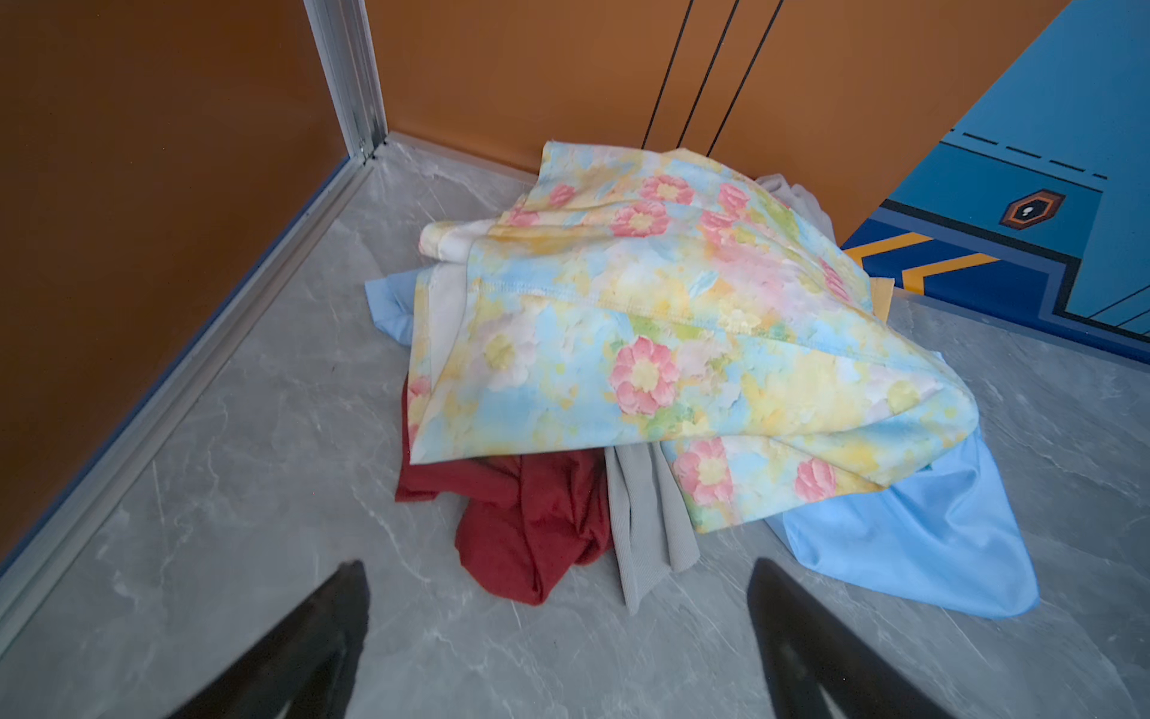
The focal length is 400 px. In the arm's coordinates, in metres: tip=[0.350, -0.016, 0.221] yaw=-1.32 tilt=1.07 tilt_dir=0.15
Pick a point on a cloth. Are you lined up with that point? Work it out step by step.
Cloth: at (530, 530)
Going straight down, the gripper lands at: (505, 623)
Gap right in the image ~ 0.011 m
Gap up in the image ~ 0.048 m
Image right, in the arm's axes = (cos(yaw), sin(yaw)) = (cos(-1.32), sin(-1.32)) = (0.248, -0.969)
Image up, in the arm's axes = (-sin(yaw), cos(yaw)) = (0.969, 0.248)
Move = gap right * image right + gap up * image up = 0.011 * (0.248, -0.969) + 0.048 * (0.969, 0.248) = (0.049, 0.001) m
Target = tip + move = (0.350, -0.016) + (0.049, 0.001) = (0.399, -0.015) m
Distance to move = sqrt(0.049**2 + 0.001**2) = 0.049 m
Lined up (within 0.02 m)? 0.049 >= 0.02, so no
